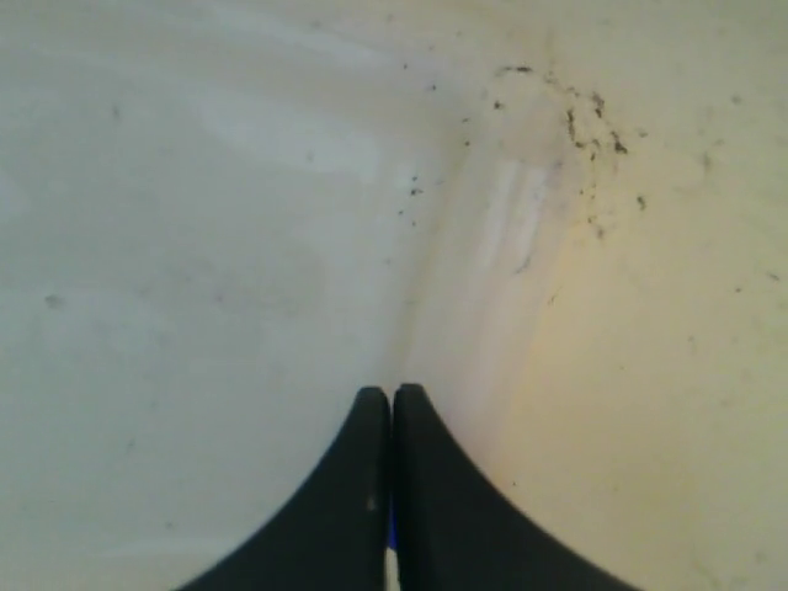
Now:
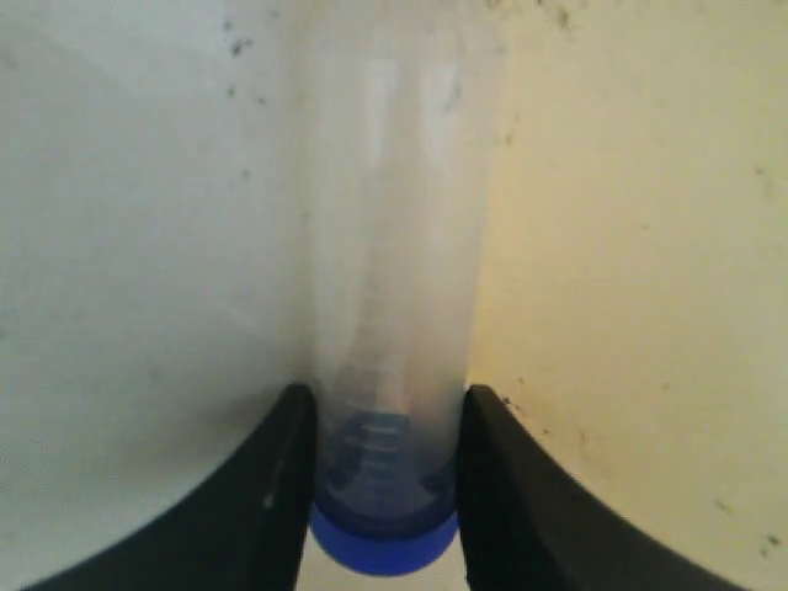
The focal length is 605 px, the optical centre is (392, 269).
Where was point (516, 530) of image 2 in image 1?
on the gripper
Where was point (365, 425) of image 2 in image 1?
moved
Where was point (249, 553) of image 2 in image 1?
on the gripper
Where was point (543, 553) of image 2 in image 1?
on the gripper
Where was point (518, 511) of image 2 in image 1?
on the gripper
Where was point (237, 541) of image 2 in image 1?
on the gripper
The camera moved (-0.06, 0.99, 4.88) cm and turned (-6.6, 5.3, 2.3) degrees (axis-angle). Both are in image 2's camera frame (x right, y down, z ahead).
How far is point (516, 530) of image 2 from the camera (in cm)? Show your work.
Same point in image 1: it moves with the camera, so can't triangulate
Depth by eye: about 7.1 cm
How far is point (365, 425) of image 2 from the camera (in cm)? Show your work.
Same point in image 1: it moved, so can't triangulate
Depth by eye: about 10.2 cm
